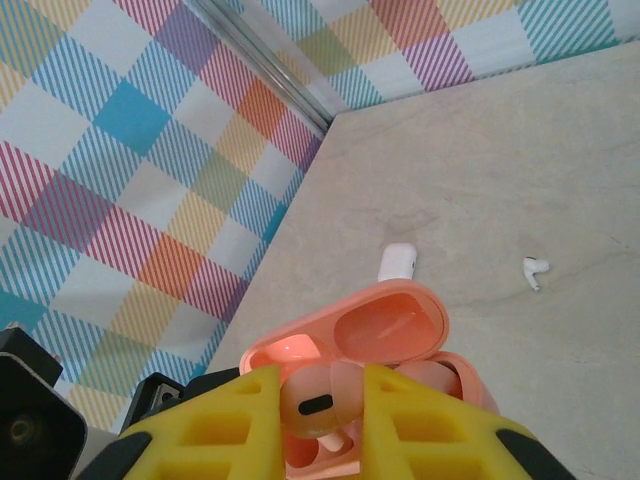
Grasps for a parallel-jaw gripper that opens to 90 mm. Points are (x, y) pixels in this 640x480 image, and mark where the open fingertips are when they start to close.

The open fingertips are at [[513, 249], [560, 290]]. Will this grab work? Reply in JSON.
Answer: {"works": true}

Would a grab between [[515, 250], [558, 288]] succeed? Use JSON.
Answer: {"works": true}

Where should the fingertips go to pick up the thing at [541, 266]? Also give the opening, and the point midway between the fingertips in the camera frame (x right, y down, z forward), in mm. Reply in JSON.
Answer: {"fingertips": [[522, 256], [547, 282]], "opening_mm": 38, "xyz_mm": [213, 27, 379]}

